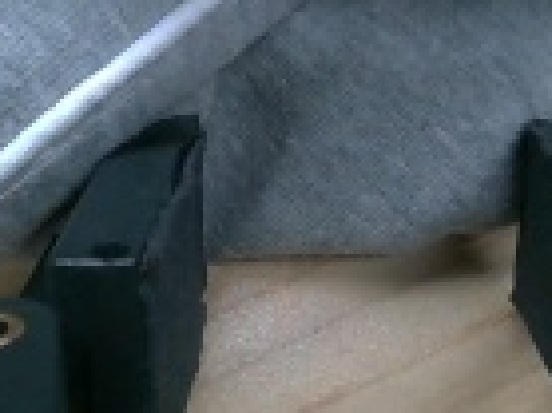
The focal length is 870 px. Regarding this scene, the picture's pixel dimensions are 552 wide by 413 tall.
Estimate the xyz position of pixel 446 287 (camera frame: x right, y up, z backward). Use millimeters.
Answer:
(22, -10, -112)

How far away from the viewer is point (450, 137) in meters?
0.095

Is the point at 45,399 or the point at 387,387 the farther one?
the point at 387,387

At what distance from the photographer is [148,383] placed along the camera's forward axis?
2.75 inches

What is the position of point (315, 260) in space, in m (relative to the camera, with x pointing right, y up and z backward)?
(0.005, -0.006, -0.106)

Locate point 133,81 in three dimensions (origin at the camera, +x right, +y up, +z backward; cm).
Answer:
(-1.4, 1.2, -8.2)

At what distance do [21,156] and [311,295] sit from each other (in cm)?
4.1

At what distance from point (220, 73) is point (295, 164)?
0.013 m

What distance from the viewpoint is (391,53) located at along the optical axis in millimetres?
94

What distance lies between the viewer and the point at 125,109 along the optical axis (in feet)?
0.273

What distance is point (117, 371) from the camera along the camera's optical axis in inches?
2.73

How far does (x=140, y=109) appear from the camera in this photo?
0.084 metres

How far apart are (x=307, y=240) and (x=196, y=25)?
0.029 m

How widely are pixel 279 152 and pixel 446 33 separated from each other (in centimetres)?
2.3

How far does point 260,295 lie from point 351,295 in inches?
0.48

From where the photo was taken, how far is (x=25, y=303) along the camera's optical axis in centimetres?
6.8

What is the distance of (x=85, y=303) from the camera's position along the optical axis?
0.222 feet

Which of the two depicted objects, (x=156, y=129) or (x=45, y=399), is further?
(x=156, y=129)

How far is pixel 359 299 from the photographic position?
0.362 feet
